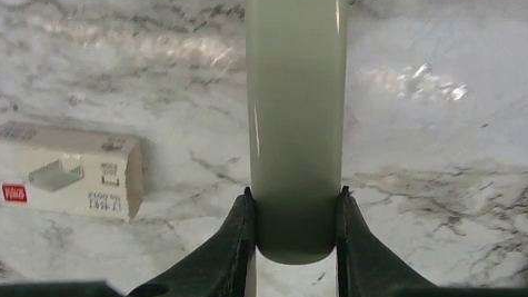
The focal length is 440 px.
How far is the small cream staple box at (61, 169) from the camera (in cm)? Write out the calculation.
Real size: about 3.4 cm
Edge pixels: (57, 210), (67, 129)
Size in pixels = sqrt((67 - 57)^2 + (210 - 129)^2) = 82 px
Depth = focal length * real size / size in pixels = 440 * 3.4 / 82 = 18.2 cm
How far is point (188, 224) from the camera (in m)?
0.202
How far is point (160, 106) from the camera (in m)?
0.173
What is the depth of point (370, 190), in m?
0.194
